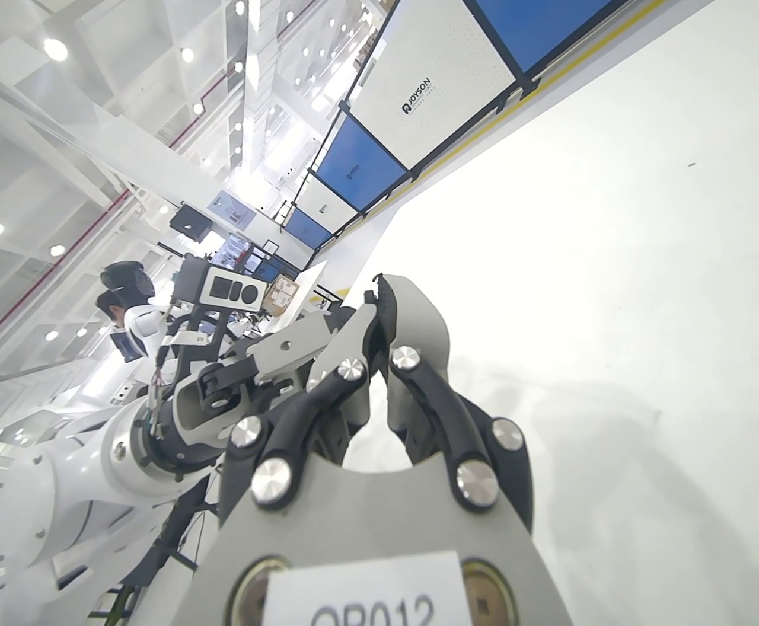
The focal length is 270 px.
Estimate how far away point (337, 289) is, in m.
3.25
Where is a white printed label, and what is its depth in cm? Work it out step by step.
Pixel: (420, 590)
Edge pixels: (268, 588), (463, 588)
Size in pixels = 463 - 268 = 195 px
True size: about 3.4 cm
Distance = focal length * true size / size in pixels = 270 * 3.4 / 195 = 4.7 cm
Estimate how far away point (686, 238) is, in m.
0.17
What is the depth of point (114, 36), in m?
3.54
